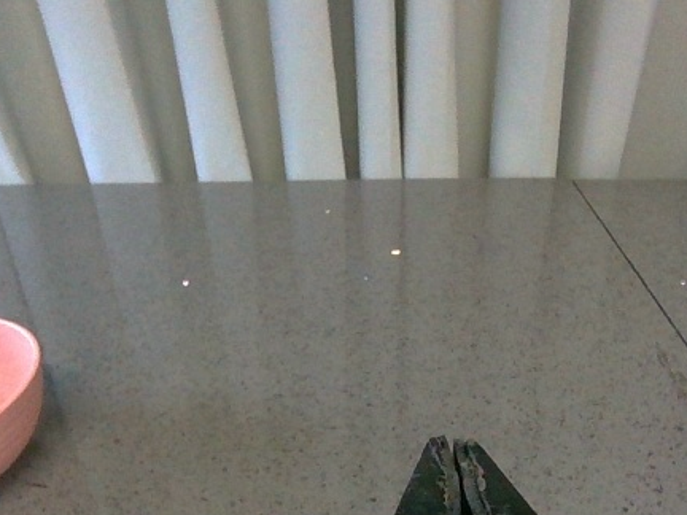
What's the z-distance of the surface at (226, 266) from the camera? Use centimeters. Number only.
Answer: 54.8
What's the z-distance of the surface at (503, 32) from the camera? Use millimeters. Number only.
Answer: 654
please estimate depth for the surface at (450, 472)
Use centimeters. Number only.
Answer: 8.5
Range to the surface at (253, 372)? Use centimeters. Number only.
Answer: 40.6
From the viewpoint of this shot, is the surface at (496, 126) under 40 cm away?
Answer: no
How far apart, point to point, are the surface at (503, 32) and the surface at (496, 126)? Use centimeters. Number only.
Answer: 9.7
